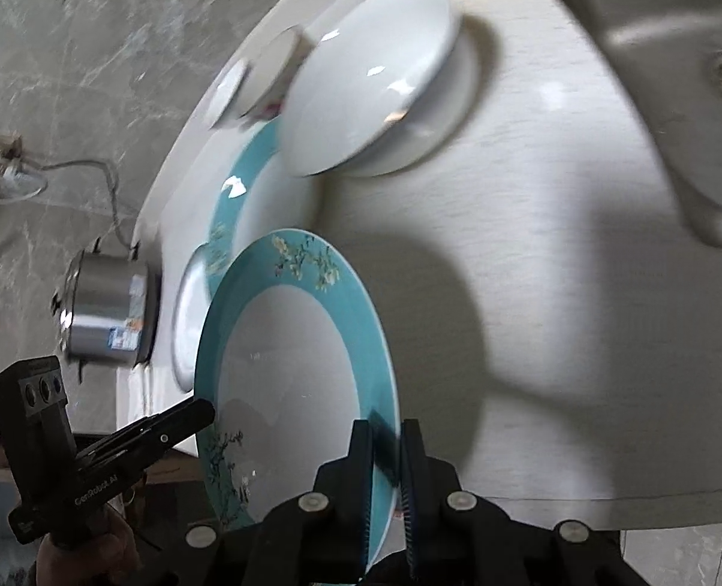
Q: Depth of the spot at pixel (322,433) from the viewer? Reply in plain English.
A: The spot at pixel (322,433) sits about 15.7 centimeters away.
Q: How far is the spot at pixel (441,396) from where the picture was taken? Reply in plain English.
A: About 17.3 centimeters.
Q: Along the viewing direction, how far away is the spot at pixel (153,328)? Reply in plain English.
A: That's 64.2 centimeters.
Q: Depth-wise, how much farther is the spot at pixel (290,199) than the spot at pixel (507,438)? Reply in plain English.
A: Depth difference is 16.1 centimeters.
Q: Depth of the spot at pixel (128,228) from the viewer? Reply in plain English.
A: It's roughly 82.7 centimeters from the lens.
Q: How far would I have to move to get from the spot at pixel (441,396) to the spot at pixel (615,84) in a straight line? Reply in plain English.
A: Best guess: 18.9 centimeters.
